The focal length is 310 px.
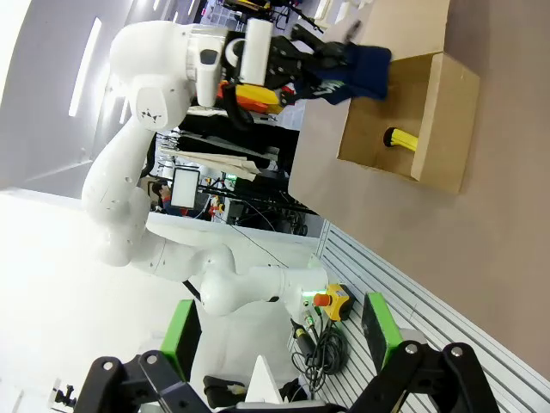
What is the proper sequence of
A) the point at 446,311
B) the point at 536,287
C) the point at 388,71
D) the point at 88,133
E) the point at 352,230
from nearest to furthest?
the point at 536,287, the point at 388,71, the point at 446,311, the point at 352,230, the point at 88,133

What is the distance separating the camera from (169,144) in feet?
6.574

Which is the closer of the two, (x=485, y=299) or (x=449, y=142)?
(x=485, y=299)

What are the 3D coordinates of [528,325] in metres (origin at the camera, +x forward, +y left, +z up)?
(0.246, -0.279, -0.125)

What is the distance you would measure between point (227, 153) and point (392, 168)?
5.269 ft

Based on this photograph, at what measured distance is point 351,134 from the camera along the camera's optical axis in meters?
0.569

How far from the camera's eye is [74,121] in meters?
2.783

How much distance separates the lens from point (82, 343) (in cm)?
179.3

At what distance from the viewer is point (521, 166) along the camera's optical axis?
0.290 meters

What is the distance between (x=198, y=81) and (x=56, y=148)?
9.790ft

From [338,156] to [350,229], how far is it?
0.170 meters

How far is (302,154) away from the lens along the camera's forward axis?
98.9 centimetres

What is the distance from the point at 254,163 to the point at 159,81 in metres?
1.677

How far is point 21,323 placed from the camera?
5.335ft

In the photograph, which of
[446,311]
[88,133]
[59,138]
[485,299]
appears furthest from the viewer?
[88,133]

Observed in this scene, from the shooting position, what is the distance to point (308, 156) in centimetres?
94.6

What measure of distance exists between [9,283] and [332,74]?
92.53 inches

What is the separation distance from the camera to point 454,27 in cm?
39.7

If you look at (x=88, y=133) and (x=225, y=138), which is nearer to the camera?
(x=225, y=138)

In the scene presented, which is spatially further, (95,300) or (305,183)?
(95,300)

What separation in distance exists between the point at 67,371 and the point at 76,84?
267.9cm

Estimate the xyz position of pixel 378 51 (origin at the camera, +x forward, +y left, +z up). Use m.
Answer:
(0.345, -0.131, 0.205)

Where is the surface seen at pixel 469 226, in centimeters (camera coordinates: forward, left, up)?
(36.3, -26.0, -1.8)
